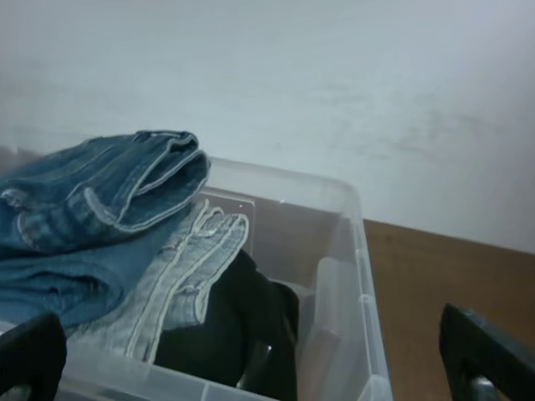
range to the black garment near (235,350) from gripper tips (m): 0.136
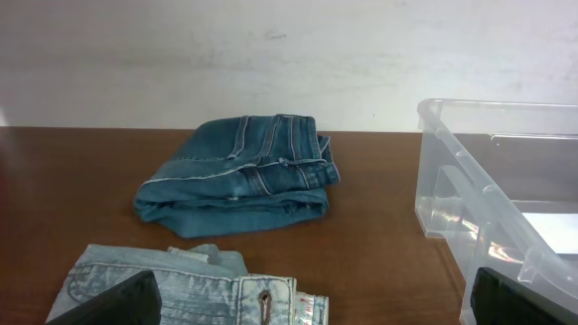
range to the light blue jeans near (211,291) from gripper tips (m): 0.175
